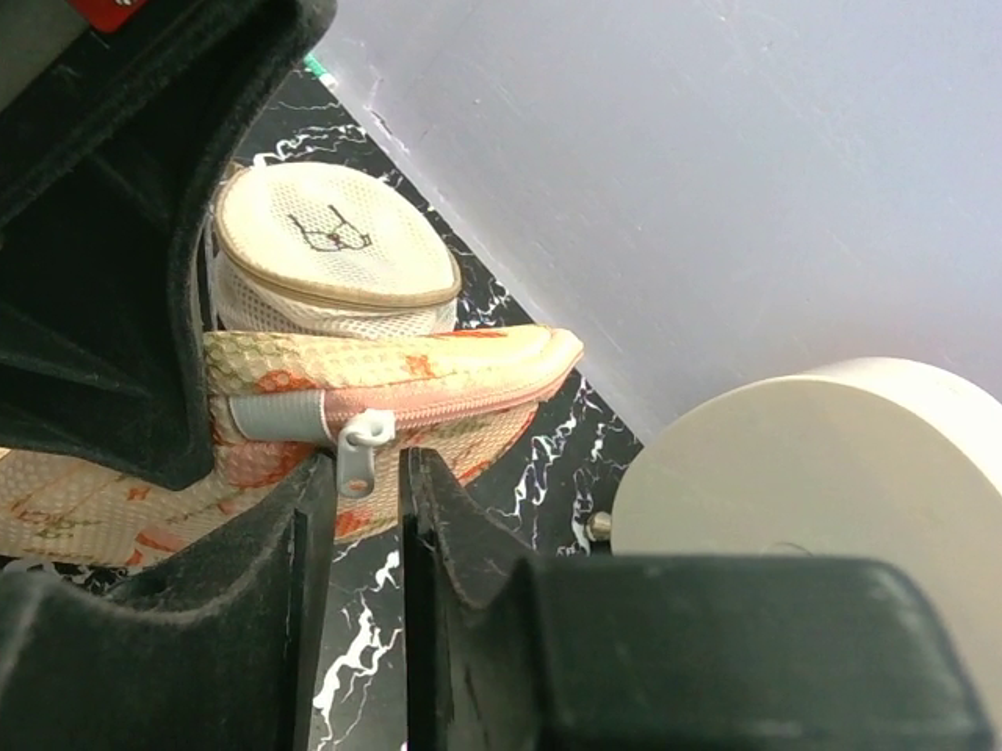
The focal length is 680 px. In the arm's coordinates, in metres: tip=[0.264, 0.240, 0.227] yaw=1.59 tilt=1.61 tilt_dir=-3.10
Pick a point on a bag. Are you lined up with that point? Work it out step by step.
Bag: pixel (442, 391)
Spot straight below the gripper: (365, 460)
Error right in the picture ≈ 0.003 m
Error up in the picture ≈ 0.004 m
Picture right, in the arm's axes = (cos(yaw), sin(yaw)) = (cos(1.59), sin(1.59)) = (-0.019, 1.000)
Picture up, in the arm's axes = (-sin(yaw), cos(yaw)) = (-1.000, -0.019)
Move = error right · picture right + error up · picture up = 0.003 · (-0.019, 1.000) + 0.004 · (-1.000, -0.019) = (-0.004, 0.003) m
New position = tip + move = (0.264, 0.240) + (-0.004, 0.003) = (0.260, 0.243) m
Length of the move = √((-0.004)² + 0.003²) = 0.005 m
Lined up (within 0.02 m)? 0.005 < 0.02, so yes
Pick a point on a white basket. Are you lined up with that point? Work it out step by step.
White basket: pixel (335, 266)
Spot straight below the gripper: (365, 460)
Error right in the picture ≈ 0.047 m (as if seen from straight overhead; perspective puts the point's pixel left of the landing spot)
Error up in the picture ≈ 0.227 m
Picture right, in the arm's axes = (cos(yaw), sin(yaw)) = (cos(1.59), sin(1.59)) = (-0.019, 1.000)
Picture up, in the arm's axes = (-sin(yaw), cos(yaw)) = (-1.000, -0.019)
Move = error right · picture right + error up · picture up = 0.047 · (-0.019, 1.000) + 0.227 · (-1.000, -0.019) = (-0.228, 0.043) m
New position = tip + move = (0.264, 0.240) + (-0.228, 0.043) = (0.036, 0.283) m
Length of the move = √((-0.228)² + 0.043²) = 0.232 m
Lined up (within 0.02 m)? 0.232 ≥ 0.02, so no
